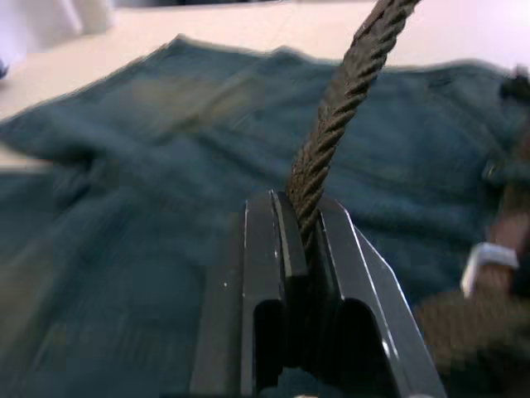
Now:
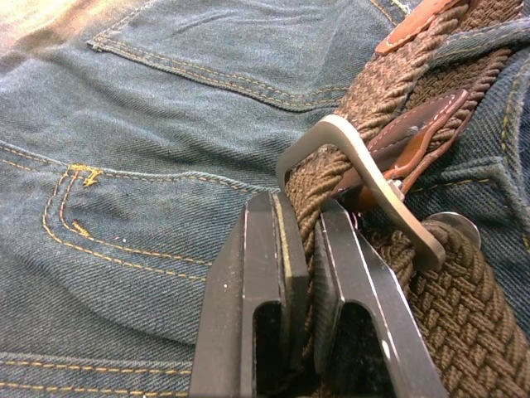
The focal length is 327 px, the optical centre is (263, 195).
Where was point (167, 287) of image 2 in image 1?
hidden
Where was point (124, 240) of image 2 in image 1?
hidden
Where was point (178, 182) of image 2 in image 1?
hidden
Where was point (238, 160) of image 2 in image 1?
[358, 221]
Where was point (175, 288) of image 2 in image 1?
hidden
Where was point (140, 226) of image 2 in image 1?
hidden
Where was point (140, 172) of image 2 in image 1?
hidden
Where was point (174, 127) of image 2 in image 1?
hidden
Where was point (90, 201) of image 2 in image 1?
hidden
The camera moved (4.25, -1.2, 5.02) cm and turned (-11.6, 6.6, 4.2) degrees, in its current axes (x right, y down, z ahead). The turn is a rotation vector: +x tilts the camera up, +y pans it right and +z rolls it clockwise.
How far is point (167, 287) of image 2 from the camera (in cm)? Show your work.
In image 1: hidden, so can't triangulate
Depth: about 10.7 cm
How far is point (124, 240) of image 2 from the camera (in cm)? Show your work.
In image 1: hidden, so can't triangulate
Depth: about 11.8 cm
